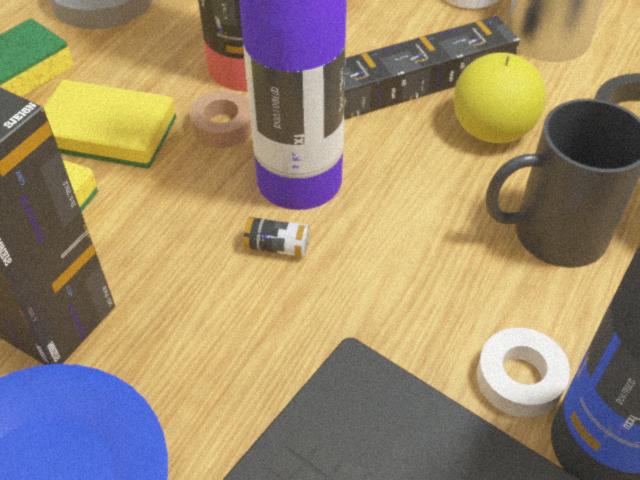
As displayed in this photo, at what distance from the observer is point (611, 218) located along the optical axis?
0.60 meters

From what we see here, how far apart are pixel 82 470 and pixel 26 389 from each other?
7.5 centimetres

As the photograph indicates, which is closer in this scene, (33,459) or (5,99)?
(5,99)

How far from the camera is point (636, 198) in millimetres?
689

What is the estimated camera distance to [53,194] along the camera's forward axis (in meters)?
0.50

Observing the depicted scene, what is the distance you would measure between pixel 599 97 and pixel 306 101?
0.31 m

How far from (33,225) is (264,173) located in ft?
0.72

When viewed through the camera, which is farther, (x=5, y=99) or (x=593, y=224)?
(x=593, y=224)

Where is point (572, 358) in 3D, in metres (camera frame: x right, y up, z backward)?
(0.187, -0.088, -0.590)

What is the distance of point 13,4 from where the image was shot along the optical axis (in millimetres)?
874

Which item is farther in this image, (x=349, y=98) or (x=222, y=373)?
(x=349, y=98)

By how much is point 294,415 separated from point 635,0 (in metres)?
0.62

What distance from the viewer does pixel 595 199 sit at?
578 millimetres

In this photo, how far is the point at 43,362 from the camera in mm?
584

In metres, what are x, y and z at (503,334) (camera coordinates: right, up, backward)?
(0.134, -0.069, -0.581)

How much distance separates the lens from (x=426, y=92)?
77.0 cm

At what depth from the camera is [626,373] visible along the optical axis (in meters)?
0.43

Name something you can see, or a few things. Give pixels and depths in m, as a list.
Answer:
- box [420,65]: 0.744 m
- mug [569,191]: 0.580 m
